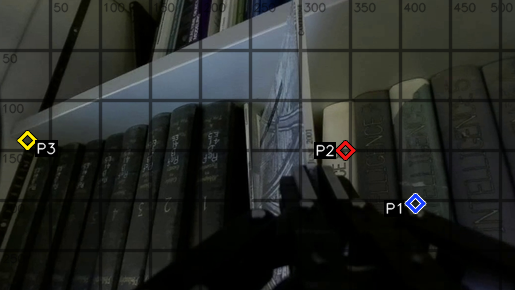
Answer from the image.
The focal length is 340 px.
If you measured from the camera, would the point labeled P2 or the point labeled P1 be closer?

The point labeled P1 is nearer.

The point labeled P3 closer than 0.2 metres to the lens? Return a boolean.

False

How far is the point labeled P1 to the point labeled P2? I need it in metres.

Best guess: 0.091 metres.

